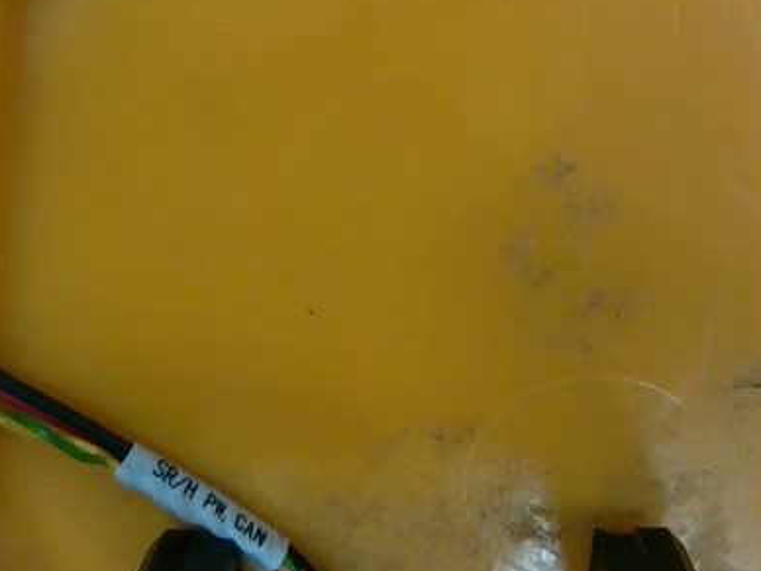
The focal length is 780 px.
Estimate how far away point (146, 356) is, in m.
0.09
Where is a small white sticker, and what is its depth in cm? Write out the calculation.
Pixel: (142, 471)
Edges: (123, 459), (284, 556)
Apparent span = sqrt((284 - 123)**2 + (556 - 459)**2) = 188 px
Actual span ~ 2.3 cm
Depth = focal length * actual span / apparent span = 780 * 2.3 / 188 = 9.5 cm
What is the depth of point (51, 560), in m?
0.10
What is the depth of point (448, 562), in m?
0.10
